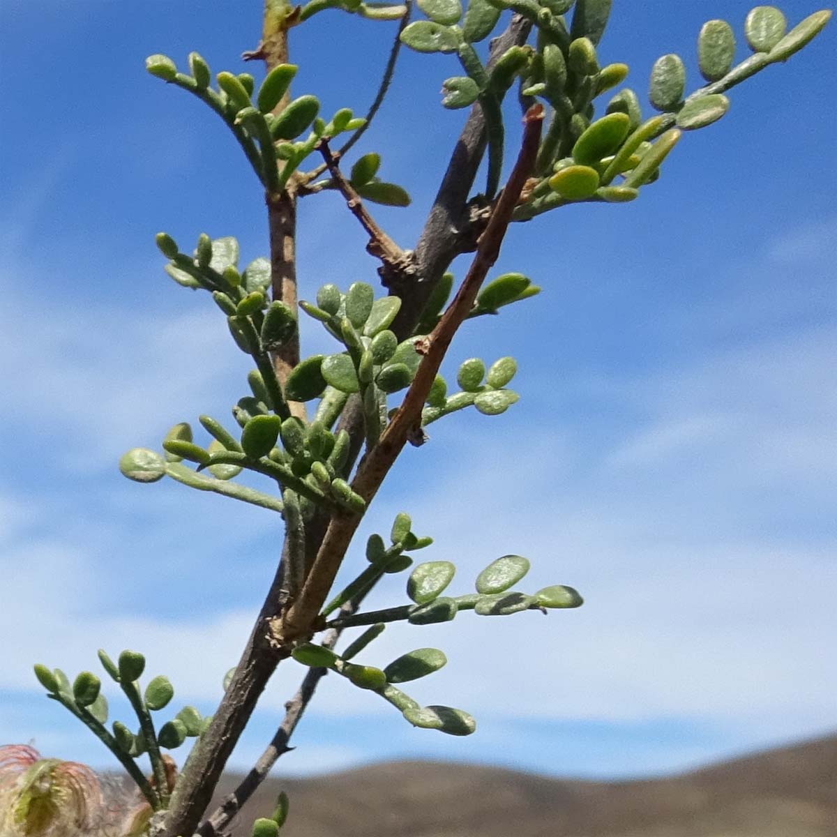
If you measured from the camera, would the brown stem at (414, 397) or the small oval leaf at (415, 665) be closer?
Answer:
The brown stem
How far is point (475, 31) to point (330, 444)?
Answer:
Approximately 5.0cm
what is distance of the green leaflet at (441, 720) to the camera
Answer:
Approximately 16.4cm
